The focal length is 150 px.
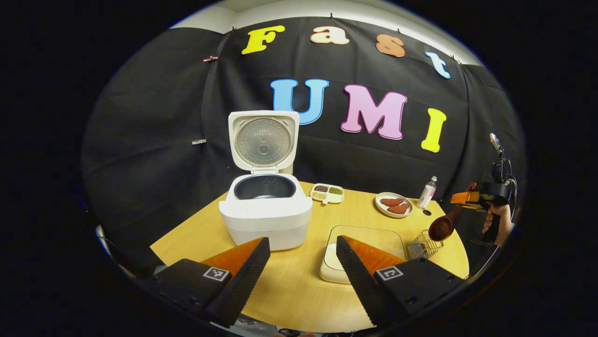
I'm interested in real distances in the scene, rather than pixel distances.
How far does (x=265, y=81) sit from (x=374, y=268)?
96.6 centimetres

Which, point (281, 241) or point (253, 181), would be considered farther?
point (253, 181)

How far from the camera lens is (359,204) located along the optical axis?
654 millimetres

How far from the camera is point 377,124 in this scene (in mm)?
667

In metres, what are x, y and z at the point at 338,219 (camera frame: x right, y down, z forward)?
(0.151, 0.210, 0.551)

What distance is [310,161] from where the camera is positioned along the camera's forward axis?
2.686 ft

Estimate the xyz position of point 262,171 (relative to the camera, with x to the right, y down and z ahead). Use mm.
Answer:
(-144, -6, 571)

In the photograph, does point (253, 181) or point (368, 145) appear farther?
point (368, 145)

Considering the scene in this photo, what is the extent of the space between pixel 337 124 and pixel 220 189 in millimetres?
930

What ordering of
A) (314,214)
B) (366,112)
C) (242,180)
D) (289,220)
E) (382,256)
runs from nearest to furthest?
(382,256) → (289,220) → (242,180) → (314,214) → (366,112)

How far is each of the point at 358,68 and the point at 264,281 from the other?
1.086m

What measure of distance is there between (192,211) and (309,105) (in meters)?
1.111

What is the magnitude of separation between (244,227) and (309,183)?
55.1 cm

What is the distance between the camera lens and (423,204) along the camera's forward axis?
1.853ft

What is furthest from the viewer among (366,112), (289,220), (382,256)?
(366,112)

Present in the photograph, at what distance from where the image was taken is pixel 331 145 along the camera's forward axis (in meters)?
0.765

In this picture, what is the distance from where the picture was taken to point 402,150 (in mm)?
669

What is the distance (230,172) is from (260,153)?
1.839ft

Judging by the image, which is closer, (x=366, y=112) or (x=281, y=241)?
(x=281, y=241)

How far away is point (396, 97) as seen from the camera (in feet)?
1.911

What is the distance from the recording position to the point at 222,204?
315mm

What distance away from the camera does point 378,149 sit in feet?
2.313

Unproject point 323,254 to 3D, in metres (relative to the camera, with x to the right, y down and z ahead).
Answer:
(0.070, 0.279, 0.381)
